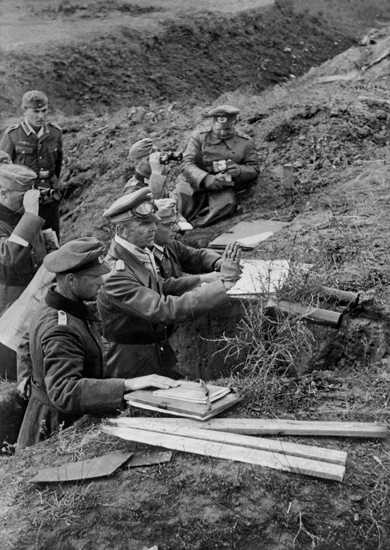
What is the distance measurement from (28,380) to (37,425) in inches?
11.4

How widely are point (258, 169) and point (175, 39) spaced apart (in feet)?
21.2

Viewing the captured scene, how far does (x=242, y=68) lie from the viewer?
12.8 metres

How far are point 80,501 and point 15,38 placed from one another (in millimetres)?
12668

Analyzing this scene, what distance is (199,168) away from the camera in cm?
764

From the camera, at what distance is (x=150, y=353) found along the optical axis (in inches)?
188

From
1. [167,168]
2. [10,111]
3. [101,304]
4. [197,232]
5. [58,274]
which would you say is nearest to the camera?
[58,274]

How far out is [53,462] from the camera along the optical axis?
3.39 metres

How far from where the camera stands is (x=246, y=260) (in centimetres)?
532

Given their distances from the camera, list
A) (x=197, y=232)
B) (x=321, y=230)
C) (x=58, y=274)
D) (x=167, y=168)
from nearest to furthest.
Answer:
(x=58, y=274)
(x=321, y=230)
(x=197, y=232)
(x=167, y=168)

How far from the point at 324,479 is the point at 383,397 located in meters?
0.91

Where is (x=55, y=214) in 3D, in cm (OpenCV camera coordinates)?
(-182, -78, 815)

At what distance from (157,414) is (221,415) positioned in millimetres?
358

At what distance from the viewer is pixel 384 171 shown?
7.24 metres

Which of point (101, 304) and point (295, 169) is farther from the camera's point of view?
point (295, 169)

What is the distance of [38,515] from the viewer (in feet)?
9.72

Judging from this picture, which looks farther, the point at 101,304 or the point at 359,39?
the point at 359,39

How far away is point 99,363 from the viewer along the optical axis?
3914 mm

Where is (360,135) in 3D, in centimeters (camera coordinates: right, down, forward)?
(223, -189, 846)

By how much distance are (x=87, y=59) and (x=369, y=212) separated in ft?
29.1

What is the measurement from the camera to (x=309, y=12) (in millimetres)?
14070

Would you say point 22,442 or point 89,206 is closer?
point 22,442

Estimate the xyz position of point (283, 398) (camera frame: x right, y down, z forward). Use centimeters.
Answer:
(52, 73, 371)
